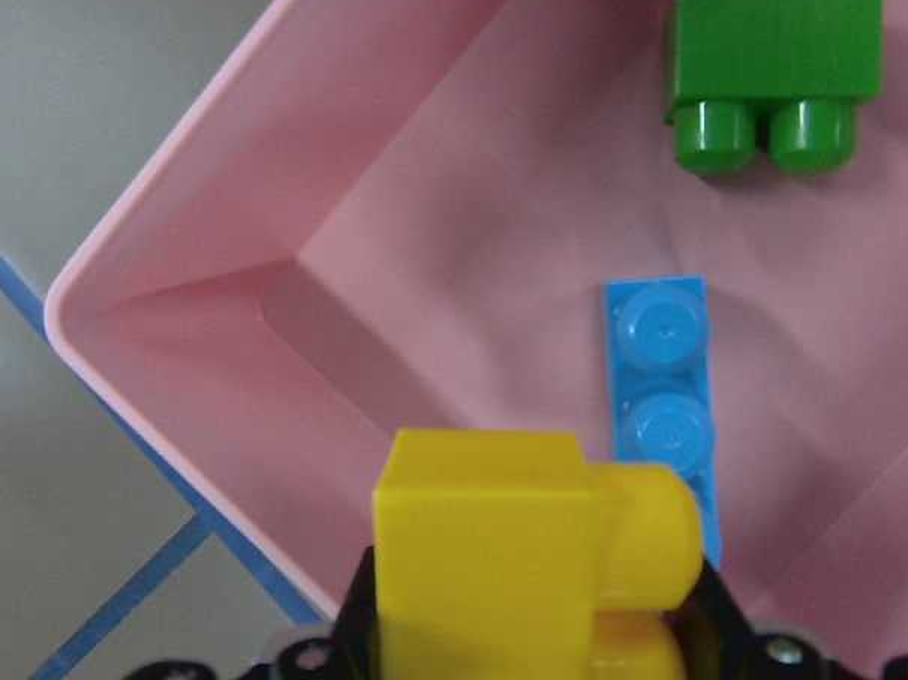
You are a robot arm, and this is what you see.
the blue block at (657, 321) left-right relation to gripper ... right
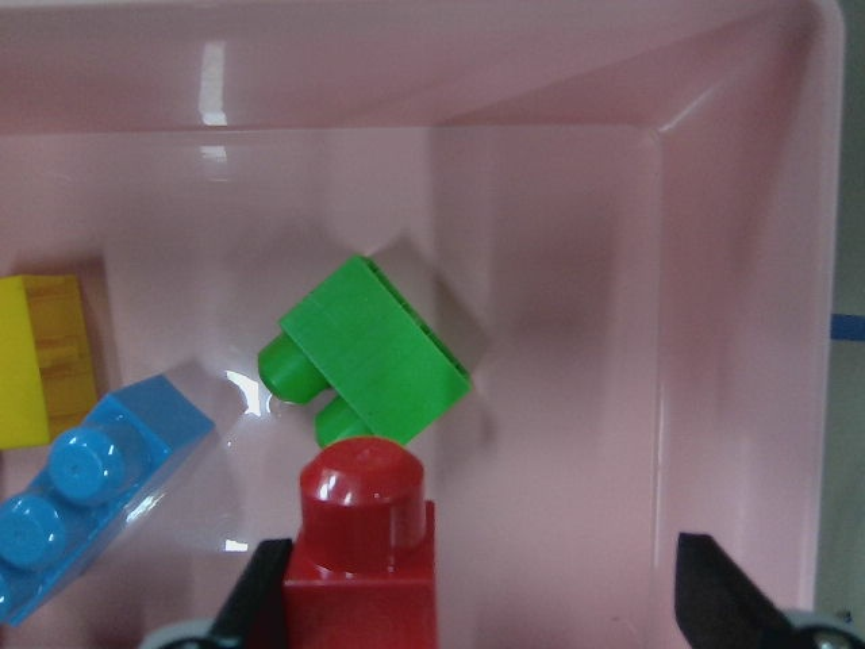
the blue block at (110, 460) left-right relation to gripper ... left
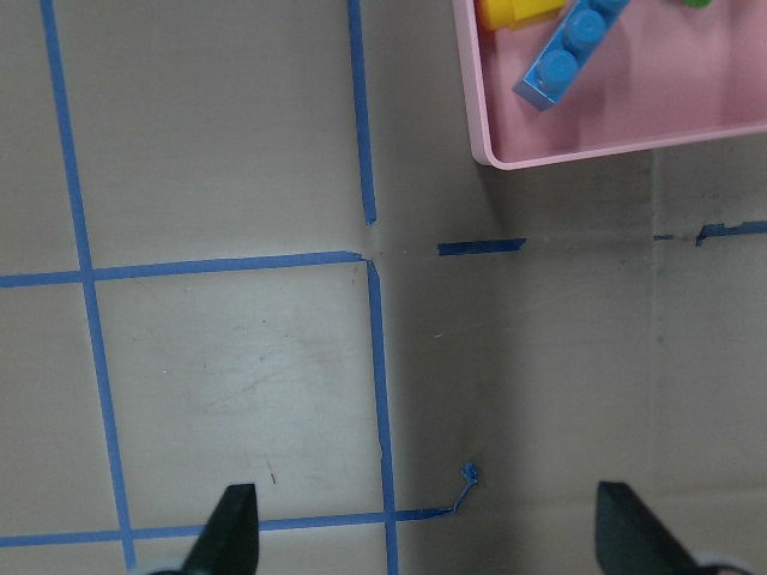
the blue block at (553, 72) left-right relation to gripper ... right
